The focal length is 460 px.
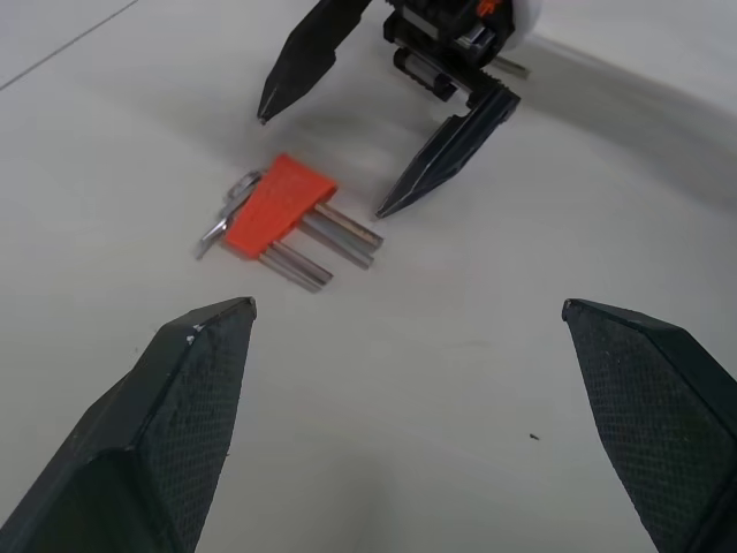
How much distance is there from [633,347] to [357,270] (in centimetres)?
11.7

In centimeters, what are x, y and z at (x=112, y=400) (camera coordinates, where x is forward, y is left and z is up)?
(6.2, 3.5, -1.7)

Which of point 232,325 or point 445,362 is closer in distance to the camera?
point 232,325

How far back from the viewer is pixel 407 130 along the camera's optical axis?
0.731 ft

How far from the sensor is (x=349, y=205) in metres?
0.198

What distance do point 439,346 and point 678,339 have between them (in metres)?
0.097

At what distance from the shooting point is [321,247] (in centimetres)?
18.6

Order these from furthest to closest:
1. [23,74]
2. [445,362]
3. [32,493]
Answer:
[23,74] > [445,362] > [32,493]

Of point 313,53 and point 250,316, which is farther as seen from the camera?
point 313,53

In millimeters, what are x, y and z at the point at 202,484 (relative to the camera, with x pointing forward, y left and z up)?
(71, 26, -32)

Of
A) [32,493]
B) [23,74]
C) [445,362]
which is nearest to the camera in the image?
[32,493]

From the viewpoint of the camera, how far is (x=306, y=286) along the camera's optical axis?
0.577 feet

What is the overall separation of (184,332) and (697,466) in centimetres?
7.8

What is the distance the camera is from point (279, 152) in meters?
0.209

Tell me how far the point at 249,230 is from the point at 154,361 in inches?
4.76

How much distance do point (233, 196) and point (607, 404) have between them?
16.1cm

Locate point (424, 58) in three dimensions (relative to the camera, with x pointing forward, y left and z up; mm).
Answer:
(200, -25, 98)

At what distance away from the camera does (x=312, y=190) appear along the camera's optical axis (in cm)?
19.4

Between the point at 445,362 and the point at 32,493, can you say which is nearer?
the point at 32,493

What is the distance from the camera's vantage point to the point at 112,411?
0.196 ft

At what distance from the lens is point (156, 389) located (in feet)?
0.204

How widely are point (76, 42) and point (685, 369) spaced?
0.970ft

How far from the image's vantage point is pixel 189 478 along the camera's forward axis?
0.067 m
